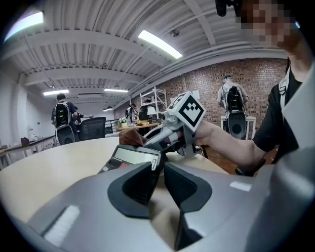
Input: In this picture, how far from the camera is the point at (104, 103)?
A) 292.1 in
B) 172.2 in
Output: B
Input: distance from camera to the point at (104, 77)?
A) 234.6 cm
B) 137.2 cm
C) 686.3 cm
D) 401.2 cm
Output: A
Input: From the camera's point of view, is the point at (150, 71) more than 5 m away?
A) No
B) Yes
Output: A
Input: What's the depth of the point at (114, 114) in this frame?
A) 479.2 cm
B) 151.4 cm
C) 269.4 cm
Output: A
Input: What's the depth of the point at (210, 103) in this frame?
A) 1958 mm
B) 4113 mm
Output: A
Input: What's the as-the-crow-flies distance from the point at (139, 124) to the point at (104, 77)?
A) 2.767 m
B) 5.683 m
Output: A
